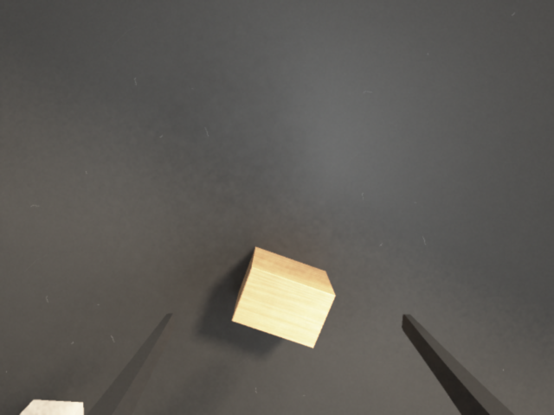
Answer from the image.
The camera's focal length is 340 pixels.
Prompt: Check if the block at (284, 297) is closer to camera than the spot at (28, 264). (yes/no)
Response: yes

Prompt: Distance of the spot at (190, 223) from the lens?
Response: approximately 263mm

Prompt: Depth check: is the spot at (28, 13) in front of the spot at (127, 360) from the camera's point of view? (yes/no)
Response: yes

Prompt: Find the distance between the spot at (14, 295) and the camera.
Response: approximately 273mm

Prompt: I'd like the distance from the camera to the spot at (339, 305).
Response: approximately 276mm

